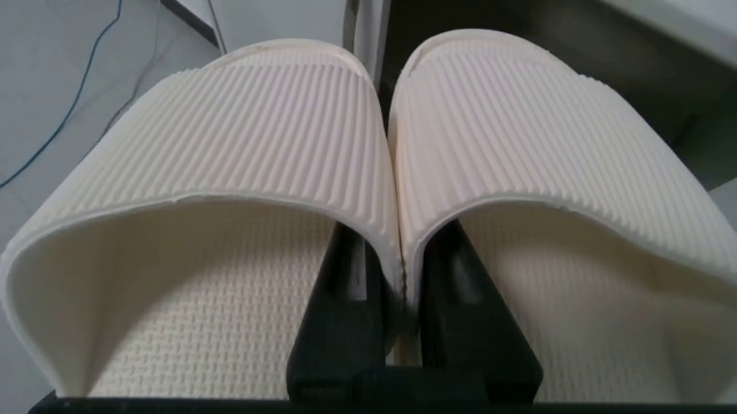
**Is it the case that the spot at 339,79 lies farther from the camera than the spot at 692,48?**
No.

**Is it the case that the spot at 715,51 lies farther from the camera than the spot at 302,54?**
Yes.

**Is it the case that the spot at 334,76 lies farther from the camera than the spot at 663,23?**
No.

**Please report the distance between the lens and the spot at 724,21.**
0.313 m.

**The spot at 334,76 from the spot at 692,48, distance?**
0.360 m.

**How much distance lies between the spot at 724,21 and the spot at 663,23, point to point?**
0.041 m.

